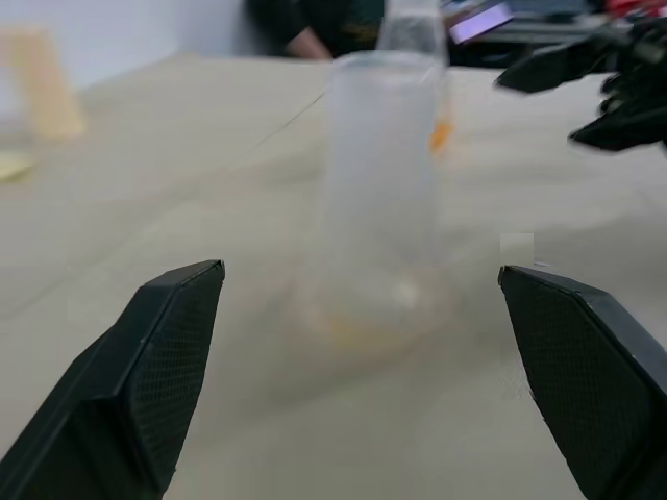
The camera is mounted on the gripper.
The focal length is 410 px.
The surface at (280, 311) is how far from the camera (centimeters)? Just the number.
22.3
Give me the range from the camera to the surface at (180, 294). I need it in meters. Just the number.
0.075
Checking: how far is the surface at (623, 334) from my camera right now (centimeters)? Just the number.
6.4
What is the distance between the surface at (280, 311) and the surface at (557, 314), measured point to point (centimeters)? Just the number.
16.4
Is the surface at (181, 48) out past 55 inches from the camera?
nope
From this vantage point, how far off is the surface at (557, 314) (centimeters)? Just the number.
7.7
